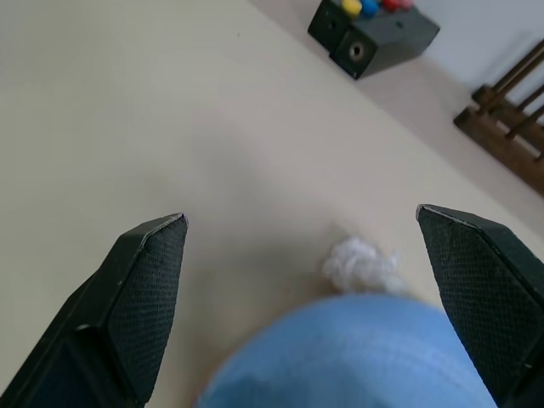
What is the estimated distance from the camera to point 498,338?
2.62 inches

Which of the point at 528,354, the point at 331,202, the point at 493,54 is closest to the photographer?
the point at 528,354

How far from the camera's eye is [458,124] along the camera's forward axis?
0.360m

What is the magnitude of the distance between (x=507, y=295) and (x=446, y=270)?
2.3 centimetres

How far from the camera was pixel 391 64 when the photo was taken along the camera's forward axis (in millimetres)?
372

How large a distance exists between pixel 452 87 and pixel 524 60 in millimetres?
75

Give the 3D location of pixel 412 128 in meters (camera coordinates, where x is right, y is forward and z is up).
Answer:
(0.139, 0.319, 0.071)

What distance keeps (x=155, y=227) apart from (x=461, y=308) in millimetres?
77

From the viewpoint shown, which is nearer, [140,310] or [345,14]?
[140,310]

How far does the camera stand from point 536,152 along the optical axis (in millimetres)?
368

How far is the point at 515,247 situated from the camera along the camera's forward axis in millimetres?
69

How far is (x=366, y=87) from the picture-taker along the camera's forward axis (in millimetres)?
334

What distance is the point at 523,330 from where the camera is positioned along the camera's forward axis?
60 mm

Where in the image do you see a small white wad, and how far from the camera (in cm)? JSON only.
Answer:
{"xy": [362, 264], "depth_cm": 19.6}

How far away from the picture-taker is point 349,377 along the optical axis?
0.144m

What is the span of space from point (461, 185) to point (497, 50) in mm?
223

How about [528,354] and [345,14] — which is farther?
[345,14]

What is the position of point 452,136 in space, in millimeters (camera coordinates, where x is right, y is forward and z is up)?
(191, 344, 69)
